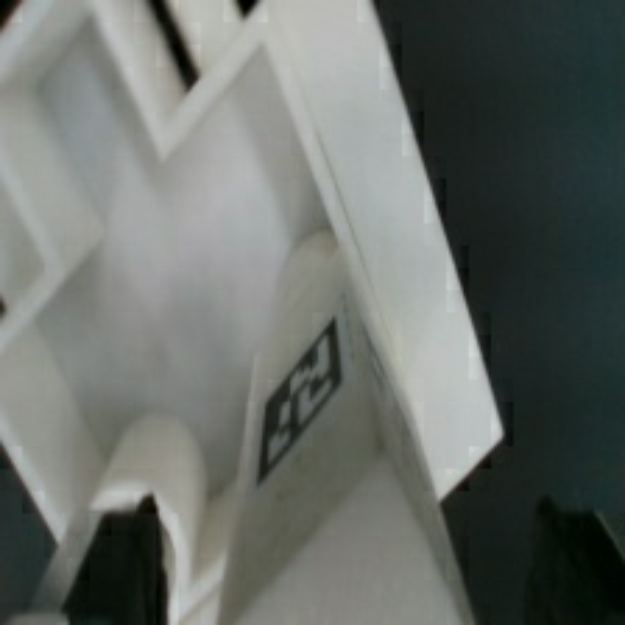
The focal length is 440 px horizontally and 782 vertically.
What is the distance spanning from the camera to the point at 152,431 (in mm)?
151

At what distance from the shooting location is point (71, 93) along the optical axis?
0.14 m

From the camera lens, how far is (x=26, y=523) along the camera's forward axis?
0.16 meters

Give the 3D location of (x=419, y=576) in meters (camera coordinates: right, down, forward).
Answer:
(0.015, 0.022, 0.065)

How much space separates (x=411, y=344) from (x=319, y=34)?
54mm

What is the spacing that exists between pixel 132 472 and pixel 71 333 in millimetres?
38

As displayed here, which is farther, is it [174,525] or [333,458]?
[174,525]

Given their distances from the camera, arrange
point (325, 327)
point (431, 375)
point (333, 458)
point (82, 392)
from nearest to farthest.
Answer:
point (333, 458) < point (325, 327) < point (431, 375) < point (82, 392)

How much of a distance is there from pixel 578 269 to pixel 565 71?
3.9 cm

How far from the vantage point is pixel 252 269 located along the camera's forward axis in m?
0.15

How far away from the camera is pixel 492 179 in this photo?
0.482 ft

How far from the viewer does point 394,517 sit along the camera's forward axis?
0.208ft

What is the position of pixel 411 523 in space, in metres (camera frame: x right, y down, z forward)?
(0.014, 0.018, 0.064)

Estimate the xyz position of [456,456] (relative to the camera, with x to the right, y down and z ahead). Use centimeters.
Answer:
(4.2, 2.5, 13.3)

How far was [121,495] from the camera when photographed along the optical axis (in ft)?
0.44

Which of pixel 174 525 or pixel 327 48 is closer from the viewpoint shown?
pixel 327 48

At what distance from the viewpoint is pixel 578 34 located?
13.9 cm

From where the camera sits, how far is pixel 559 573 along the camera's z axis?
75 mm

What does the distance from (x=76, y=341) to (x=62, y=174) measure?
0.04 metres

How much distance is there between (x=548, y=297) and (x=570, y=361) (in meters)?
0.02

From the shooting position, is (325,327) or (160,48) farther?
(160,48)

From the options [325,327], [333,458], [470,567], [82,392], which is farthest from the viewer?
[470,567]

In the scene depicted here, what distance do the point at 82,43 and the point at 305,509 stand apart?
0.11 m
